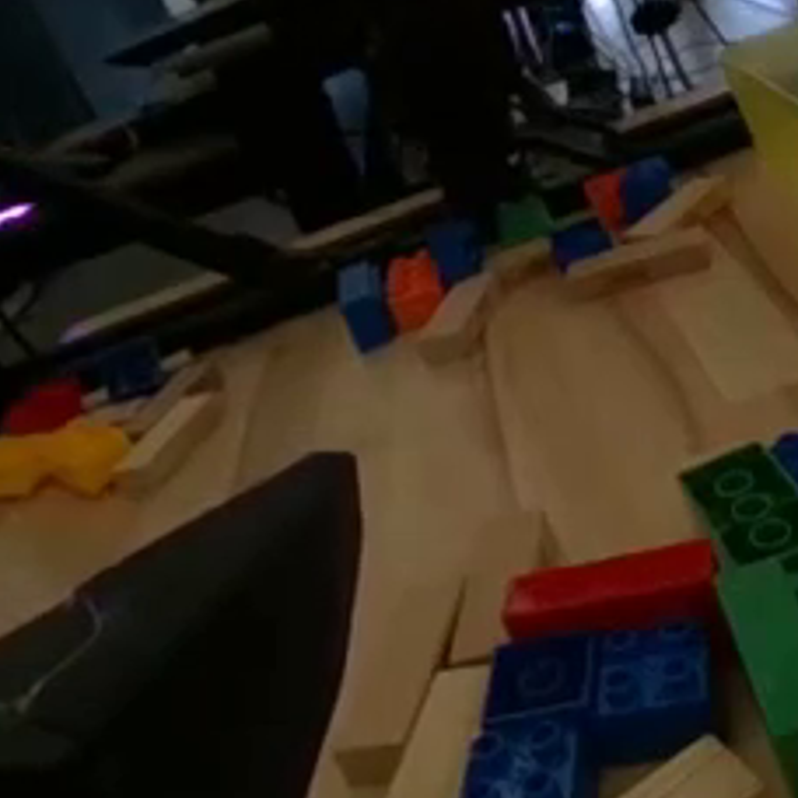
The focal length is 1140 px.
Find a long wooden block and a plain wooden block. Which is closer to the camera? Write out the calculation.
Long wooden block: at (670, 253), depth: about 59.3 cm
Plain wooden block: at (397, 663), depth: about 36.3 cm
Compare the depths: 36.3 < 59.3
Answer: plain wooden block
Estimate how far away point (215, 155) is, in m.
1.100
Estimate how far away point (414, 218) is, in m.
0.818
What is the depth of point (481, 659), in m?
0.354
